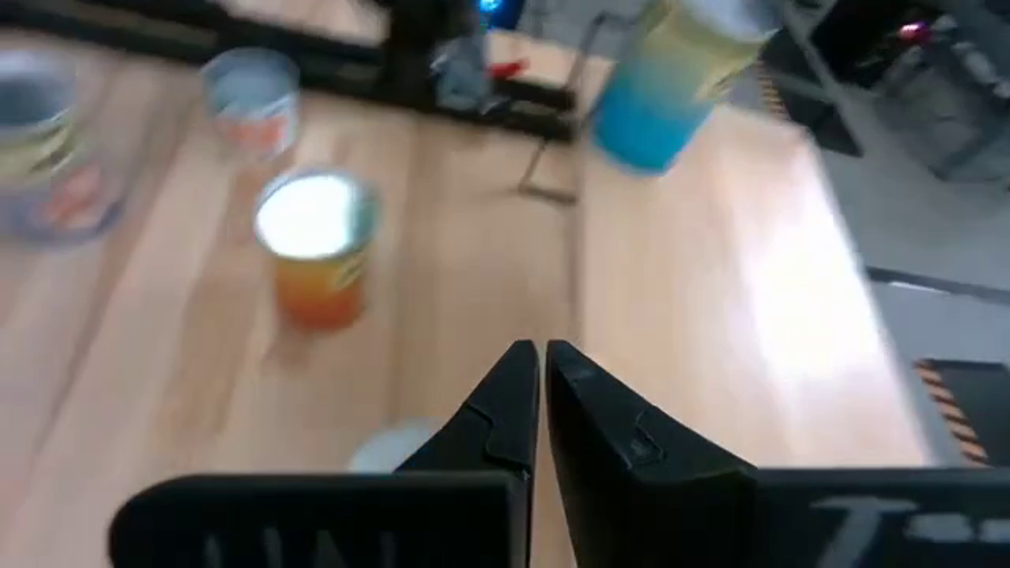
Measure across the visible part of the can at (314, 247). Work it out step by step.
Physical size: about 5.9 cm
Endpoints: (259, 240), (367, 255)
Size in the image = sqrt((367 - 259)^2 + (255 - 240)^2) = 109 px
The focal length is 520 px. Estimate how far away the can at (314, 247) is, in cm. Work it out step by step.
Depth = focal length * physical size / size in the image = 520 * 5.9 / 109 = 28.1 cm
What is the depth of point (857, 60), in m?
2.96
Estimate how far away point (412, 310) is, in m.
0.39
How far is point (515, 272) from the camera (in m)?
0.44
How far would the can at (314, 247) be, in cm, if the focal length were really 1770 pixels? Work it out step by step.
Depth = focal length * physical size / size in the image = 1770 * 5.9 / 109 = 95.8 cm
